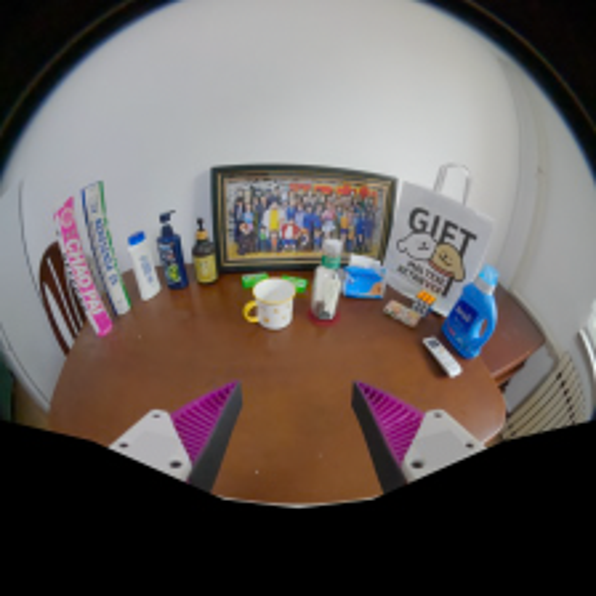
Determine whether the cream mug is narrower than 7 centimetres. Answer in JSON.
Answer: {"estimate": false}
distance from camera to the bottle at column 461, row 325 in centimetres? Answer in JSON.
Answer: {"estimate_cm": 49.3}
